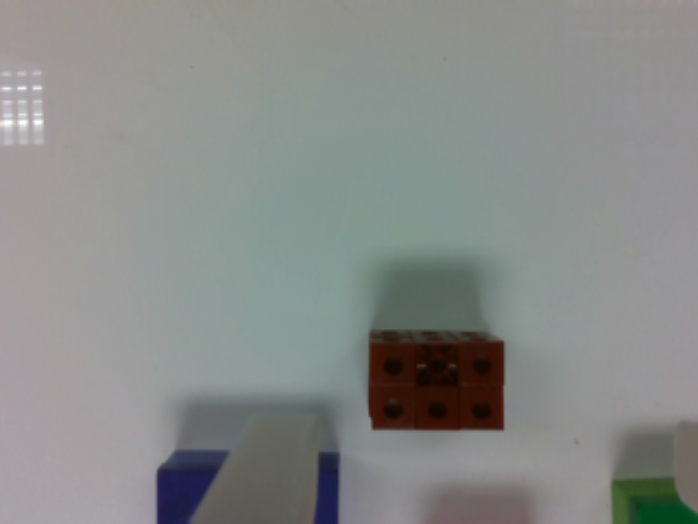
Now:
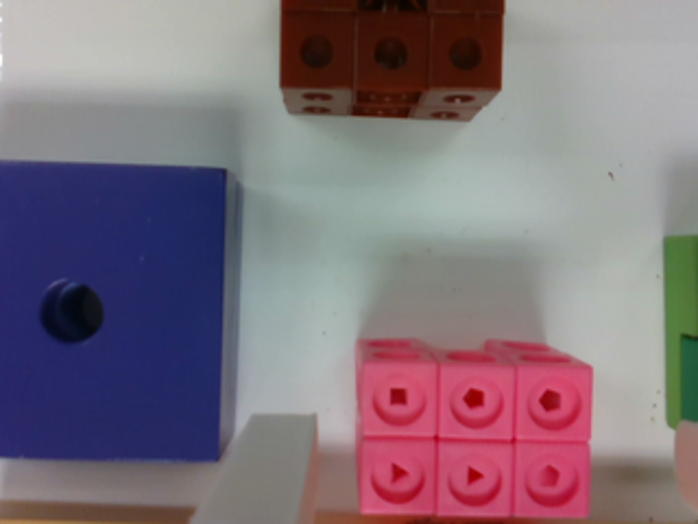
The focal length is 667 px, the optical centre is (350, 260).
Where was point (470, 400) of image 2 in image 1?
out of view
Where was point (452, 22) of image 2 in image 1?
[473, 392]
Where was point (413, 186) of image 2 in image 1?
[449, 451]
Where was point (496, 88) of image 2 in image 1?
[500, 429]
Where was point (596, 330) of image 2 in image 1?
out of view
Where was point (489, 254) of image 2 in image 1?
[499, 494]
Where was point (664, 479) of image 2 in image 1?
out of view
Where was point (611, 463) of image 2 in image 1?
out of view
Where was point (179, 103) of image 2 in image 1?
[299, 403]
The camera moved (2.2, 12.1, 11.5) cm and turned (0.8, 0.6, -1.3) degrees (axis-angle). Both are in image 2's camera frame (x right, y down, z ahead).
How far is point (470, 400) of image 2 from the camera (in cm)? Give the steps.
Match in image 1: out of view, so can't triangulate
Estimated depth ~ 17.5 cm
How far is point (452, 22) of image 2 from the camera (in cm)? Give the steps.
Match in image 1: (473, 392)
Lens distortion: small
With the camera's turn undone = (473, 392) rotated by (-0.8, -0.6, 1.3) degrees = (463, 404)
Disparity in y = 404 - 22 = 382 px
Pixels from centre = 404 - 260 = 144 px
Depth = (focal length * move down - pixels from centre * move ahead) / disparity = (667 * 12.1 - 144 * 11.5) / 382 = (8070.7 - 1656) / 382 = 6414.7 / 382 = 16.8 cm
